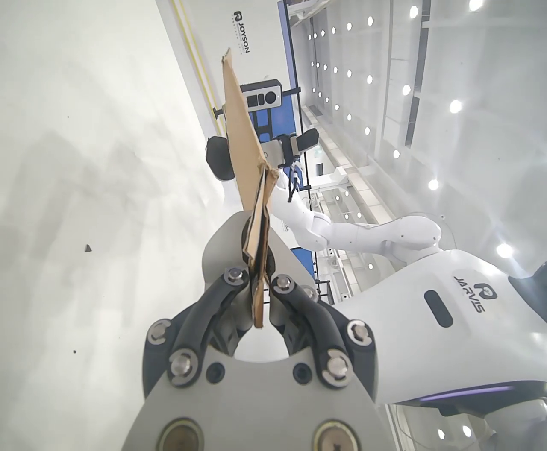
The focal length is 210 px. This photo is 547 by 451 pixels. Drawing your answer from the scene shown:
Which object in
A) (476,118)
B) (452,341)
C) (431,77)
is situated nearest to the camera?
(452,341)

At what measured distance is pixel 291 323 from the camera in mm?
84

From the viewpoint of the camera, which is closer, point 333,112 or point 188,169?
point 188,169

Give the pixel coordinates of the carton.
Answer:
(240, 141)

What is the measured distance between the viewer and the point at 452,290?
0.338 metres

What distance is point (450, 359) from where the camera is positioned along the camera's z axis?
0.299 metres

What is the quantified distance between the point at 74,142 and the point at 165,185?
0.533 ft

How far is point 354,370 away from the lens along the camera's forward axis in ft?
0.201

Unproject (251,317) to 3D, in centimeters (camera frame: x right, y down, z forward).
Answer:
(-0.5, 4.5, 10.2)

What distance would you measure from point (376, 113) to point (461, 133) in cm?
232.6

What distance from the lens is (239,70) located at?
2433 mm

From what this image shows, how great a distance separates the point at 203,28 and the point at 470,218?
5270 mm

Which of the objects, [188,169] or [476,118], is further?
[476,118]

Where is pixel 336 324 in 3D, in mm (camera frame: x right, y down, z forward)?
(29, 36, 76)

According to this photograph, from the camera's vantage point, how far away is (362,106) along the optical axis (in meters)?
5.698

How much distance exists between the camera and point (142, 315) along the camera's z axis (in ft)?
0.857

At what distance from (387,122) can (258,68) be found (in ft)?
13.762

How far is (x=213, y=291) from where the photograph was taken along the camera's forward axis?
8.4 cm
